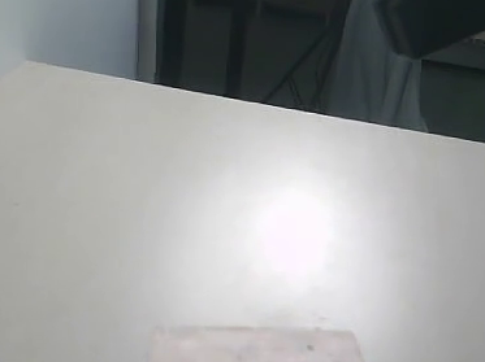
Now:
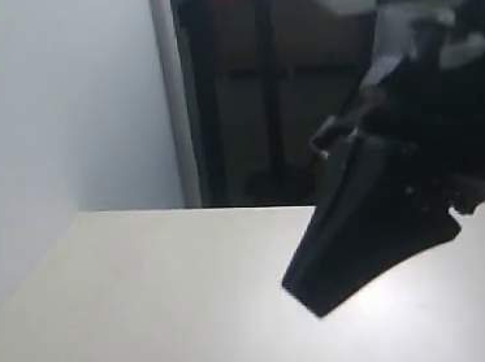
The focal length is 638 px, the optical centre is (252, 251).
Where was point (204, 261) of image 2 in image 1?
[164, 137]
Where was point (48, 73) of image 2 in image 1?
out of view
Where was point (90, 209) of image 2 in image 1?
[38, 64]
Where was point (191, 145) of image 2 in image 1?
[155, 37]
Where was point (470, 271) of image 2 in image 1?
[445, 199]
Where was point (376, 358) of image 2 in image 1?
[343, 260]
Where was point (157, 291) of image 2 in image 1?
[109, 155]
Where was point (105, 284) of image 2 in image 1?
[49, 137]
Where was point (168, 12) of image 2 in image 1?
out of view
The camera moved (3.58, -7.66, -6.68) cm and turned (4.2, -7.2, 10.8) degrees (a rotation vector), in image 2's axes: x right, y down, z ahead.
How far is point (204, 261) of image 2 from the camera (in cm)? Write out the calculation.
Same point in image 1: (164, 137)
Lens distortion: small
Without the rotation = (164, 137) rotated by (-4.2, 7.2, -10.8) degrees = (230, 196)
Shift in y = 196 - 261 = -65 px
Pixels from centre = 196 - 251 = -55 px
Depth = (focal length * move down - pixels from centre * move ahead) / shift = (638 * (-7.66) - (-55) * (-6.68)) / (-65) = (-4887.08 - 367.4) / (-65) = -5254.48 / (-65) = 80.8 cm
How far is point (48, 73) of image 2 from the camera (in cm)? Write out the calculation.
Same point in image 1: out of view, so can't triangulate
Estimated depth ≈ 89.0 cm
